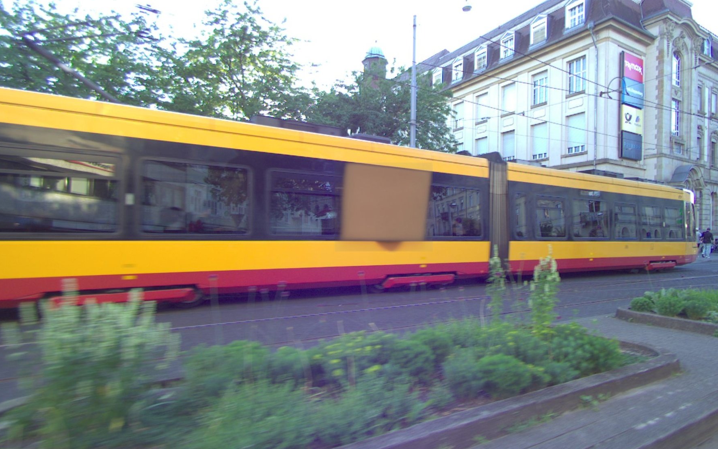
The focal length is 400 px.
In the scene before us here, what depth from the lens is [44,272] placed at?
231 inches

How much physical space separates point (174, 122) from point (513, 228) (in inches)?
344

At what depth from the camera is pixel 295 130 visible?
7818mm

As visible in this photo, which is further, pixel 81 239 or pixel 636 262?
pixel 636 262

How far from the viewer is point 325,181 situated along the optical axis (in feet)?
29.3

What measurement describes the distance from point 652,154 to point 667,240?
21.9 m

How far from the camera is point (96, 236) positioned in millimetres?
6145

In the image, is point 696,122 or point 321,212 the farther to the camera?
point 696,122

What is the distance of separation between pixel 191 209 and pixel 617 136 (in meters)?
34.4

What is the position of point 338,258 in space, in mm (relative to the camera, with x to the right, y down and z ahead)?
(-411, 669, 8215)

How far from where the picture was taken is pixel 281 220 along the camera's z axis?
298 inches

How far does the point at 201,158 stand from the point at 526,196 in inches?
347

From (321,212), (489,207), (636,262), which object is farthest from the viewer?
(636,262)

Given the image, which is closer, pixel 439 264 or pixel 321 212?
pixel 321 212

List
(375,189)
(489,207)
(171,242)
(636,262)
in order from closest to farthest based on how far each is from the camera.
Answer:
(171,242) < (489,207) < (375,189) < (636,262)

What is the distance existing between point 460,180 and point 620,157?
28.5 metres

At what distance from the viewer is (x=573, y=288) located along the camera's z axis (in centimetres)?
943

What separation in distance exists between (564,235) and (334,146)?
7.98m

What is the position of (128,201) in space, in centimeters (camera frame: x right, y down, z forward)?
(-366, -36, 642)

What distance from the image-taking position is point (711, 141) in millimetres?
38825

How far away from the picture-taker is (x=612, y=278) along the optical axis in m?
11.8

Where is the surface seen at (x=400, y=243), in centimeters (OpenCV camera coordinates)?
(94, 41, 899)

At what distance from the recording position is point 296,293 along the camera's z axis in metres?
8.02
